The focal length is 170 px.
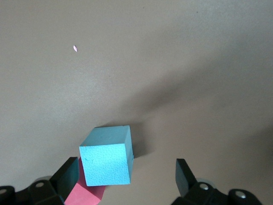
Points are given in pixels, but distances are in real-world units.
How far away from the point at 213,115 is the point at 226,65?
0.246 ft

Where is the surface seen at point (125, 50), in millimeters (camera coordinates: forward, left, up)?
(234, 17, 76)

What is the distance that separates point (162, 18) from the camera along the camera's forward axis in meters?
0.221

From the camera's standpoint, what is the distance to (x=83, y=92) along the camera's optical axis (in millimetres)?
253

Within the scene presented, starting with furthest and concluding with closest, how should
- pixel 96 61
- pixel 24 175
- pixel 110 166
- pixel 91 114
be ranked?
pixel 24 175
pixel 91 114
pixel 96 61
pixel 110 166

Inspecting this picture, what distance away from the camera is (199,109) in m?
0.248

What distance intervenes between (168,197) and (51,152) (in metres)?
0.219

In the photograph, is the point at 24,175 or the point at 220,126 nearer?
the point at 220,126

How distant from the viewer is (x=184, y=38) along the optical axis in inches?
8.89

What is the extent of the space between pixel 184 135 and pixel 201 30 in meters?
0.154

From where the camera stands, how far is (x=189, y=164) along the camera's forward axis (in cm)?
27.2

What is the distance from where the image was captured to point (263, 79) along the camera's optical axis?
23.2cm

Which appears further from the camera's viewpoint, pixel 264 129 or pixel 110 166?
pixel 264 129

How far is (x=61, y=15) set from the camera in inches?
8.97

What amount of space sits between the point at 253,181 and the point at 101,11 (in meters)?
0.353

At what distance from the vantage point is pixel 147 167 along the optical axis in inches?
10.93

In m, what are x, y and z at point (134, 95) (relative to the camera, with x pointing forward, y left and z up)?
(0.250, 0.006, 0.013)
